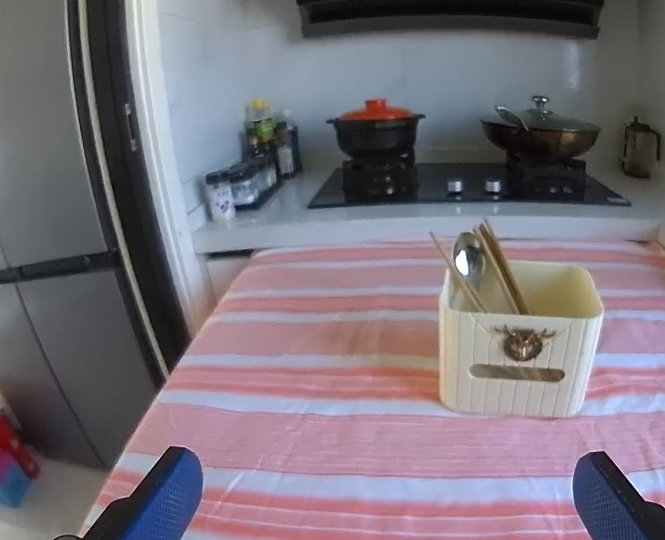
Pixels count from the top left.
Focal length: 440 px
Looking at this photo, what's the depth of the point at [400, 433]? 0.424m.
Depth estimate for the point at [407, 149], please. 1.102m.
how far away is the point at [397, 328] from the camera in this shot 0.604m.
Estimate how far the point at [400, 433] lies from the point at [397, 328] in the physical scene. 0.200m.
